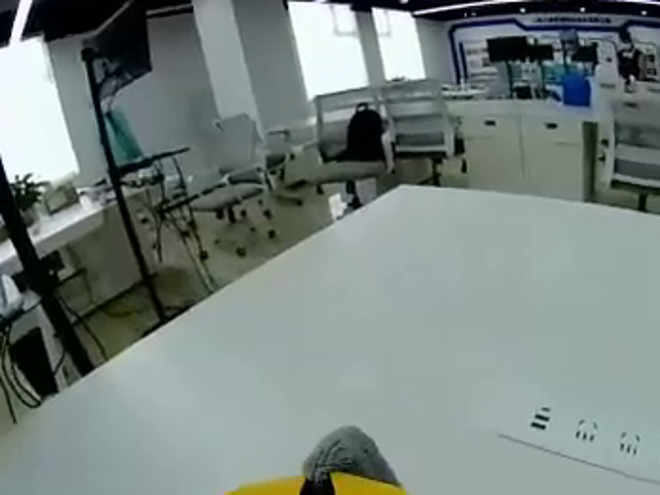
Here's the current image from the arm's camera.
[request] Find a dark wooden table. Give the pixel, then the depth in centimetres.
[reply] not in view
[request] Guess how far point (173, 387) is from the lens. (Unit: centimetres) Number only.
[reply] 40.2
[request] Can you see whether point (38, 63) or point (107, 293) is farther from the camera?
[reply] point (38, 63)
